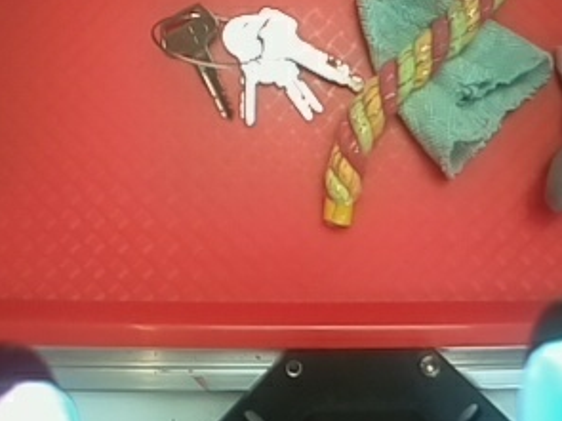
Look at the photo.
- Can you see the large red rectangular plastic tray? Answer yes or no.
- Yes
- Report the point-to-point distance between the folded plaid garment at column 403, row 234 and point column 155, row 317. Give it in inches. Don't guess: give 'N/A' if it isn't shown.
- N/A
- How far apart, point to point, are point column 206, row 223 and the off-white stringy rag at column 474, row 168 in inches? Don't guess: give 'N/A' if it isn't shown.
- N/A
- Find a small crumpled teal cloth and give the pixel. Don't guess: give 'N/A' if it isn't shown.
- column 458, row 92
